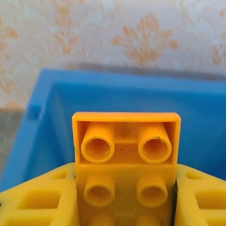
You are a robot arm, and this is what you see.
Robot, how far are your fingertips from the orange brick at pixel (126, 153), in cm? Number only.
2.7
